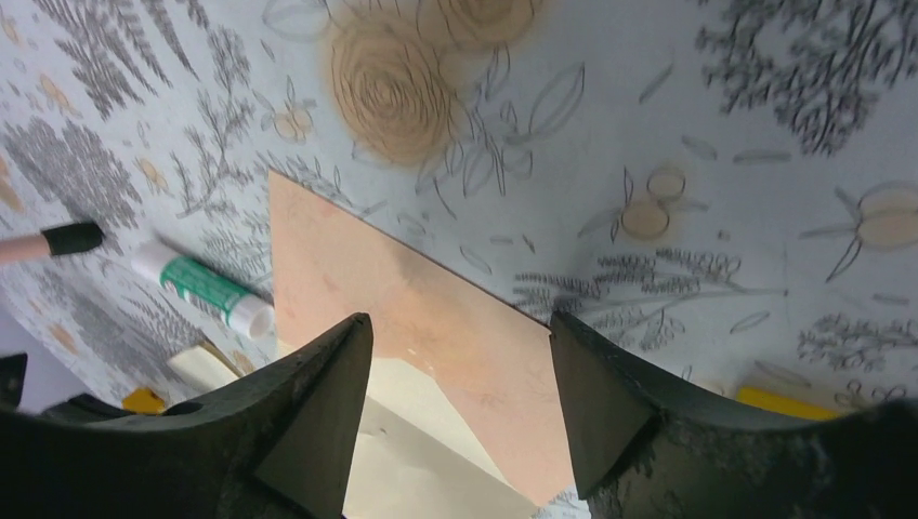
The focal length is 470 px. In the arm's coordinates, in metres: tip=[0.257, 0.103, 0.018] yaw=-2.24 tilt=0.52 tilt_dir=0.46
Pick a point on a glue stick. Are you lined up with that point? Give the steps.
Glue stick: at (170, 269)
Going straight down, the gripper lands at: (482, 293)
Error right in the picture: about -0.167 m
Error up in the picture: about -0.039 m (measured parallel to the ground, though from here the point appears above the landing spot)
Picture right, in the arm's axes = (cos(yaw), sin(yaw)) = (cos(-2.24), sin(-2.24)) = (-0.620, -0.784)
Picture up, in the arm's axes = (-sin(yaw), cos(yaw)) = (0.784, -0.620)
Move = error right * picture right + error up * picture up = -0.167 * (-0.620, -0.784) + (-0.039) * (0.784, -0.620) = (0.073, 0.155) m
New position = tip + move = (0.257, 0.103) + (0.073, 0.155) = (0.330, 0.258) m
Length of the move = sqrt(0.073^2 + 0.155^2) = 0.171 m
Lined up (within 0.02 m)? 0.171 >= 0.02, so no
